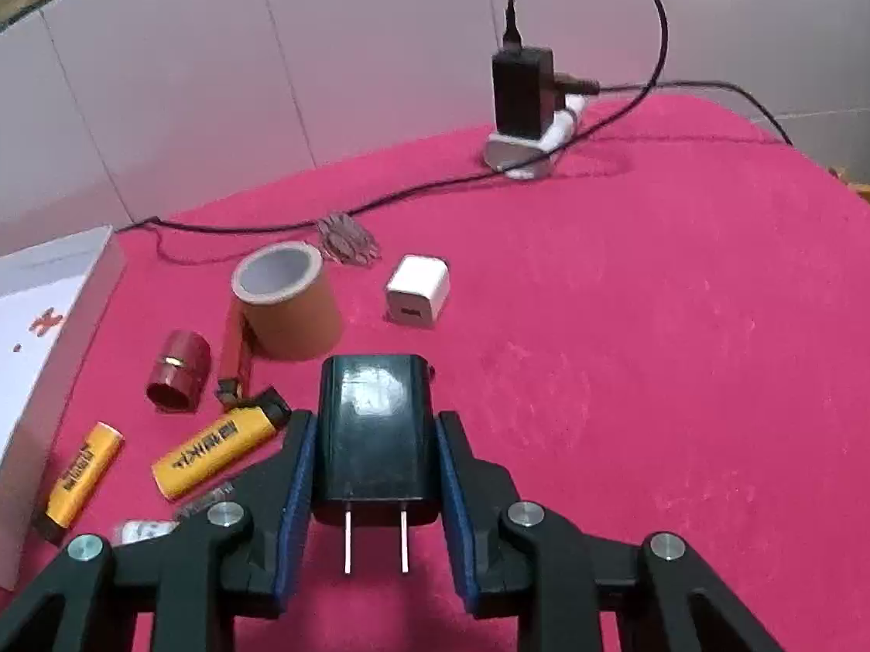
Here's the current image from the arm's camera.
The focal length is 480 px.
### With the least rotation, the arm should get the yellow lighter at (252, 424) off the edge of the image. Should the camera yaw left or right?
right

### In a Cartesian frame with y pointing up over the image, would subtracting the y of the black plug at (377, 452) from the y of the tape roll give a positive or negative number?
positive

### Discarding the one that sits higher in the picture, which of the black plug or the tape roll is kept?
the black plug

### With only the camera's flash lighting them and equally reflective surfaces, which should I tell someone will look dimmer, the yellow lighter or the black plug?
the yellow lighter

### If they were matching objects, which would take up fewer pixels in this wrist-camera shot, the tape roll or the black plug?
the tape roll

